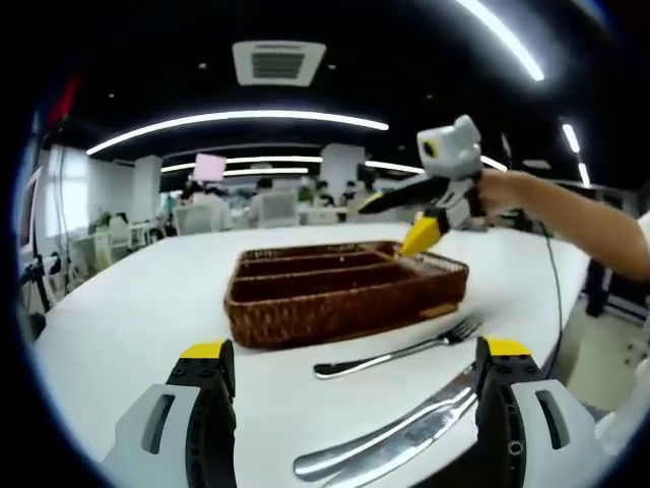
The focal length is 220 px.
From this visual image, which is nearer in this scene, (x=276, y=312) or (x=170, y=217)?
(x=276, y=312)

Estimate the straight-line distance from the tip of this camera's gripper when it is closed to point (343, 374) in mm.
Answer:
78

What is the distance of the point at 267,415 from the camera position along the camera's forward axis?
0.119m

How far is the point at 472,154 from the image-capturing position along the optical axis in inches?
8.21

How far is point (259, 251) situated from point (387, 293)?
289mm

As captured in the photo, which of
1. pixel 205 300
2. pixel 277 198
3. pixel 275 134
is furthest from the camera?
pixel 275 134

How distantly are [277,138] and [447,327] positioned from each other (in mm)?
4398

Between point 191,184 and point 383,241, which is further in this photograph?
point 191,184

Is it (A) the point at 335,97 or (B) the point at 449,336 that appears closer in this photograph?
(B) the point at 449,336

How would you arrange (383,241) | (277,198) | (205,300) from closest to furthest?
(205,300), (383,241), (277,198)

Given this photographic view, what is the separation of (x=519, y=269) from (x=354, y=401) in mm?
539

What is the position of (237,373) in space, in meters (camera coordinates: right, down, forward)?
(-0.101, 0.115, 0.158)

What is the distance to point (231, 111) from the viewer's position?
8.083 ft

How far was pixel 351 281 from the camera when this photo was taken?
32.6 cm

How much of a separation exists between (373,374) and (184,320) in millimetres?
255

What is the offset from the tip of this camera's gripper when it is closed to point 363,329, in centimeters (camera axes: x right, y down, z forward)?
(2.4, 4.4, 11.7)

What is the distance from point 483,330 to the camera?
21.7 centimetres

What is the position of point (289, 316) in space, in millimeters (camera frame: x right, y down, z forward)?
(-56, 68, 208)

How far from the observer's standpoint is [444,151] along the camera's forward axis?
0.221 metres

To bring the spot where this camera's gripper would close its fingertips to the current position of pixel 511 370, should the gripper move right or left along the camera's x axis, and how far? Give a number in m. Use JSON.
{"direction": "right", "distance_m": 0.070}

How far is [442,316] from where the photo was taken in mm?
264

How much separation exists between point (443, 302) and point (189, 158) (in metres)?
5.090

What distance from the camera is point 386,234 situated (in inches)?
36.54

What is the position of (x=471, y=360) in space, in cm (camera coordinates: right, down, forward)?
(13.1, 11.4, 17.2)

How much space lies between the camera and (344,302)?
0.746 ft

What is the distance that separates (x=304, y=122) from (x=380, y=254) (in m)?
3.987

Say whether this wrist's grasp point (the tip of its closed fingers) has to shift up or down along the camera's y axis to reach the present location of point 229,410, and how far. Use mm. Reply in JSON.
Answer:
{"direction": "down", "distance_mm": 19}
